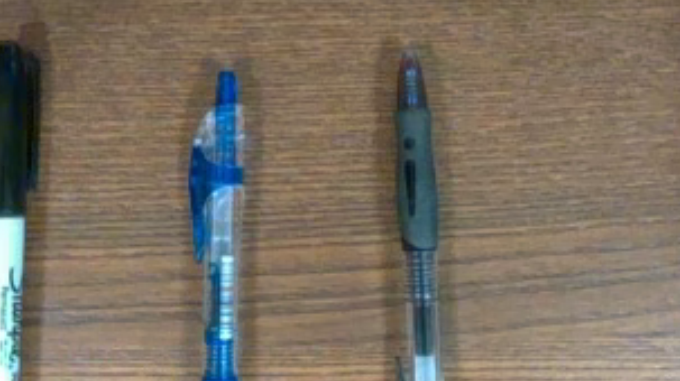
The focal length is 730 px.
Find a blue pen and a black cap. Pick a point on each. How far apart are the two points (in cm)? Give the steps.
Blue pen: pixel (216, 155), depth: about 20.9 cm
Black cap: pixel (12, 86), depth: about 20.8 cm
Gap in the image plane: about 6.2 cm
Depth gap = 20.9 - 20.8 = 0.1 cm
Total distance = sqrt(gap in the image plane^2 + depth gap^2) = sqrt(6.2^2 + 0.1^2) = 6.2 cm
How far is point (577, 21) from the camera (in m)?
0.217
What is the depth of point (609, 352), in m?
0.215
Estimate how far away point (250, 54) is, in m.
0.217
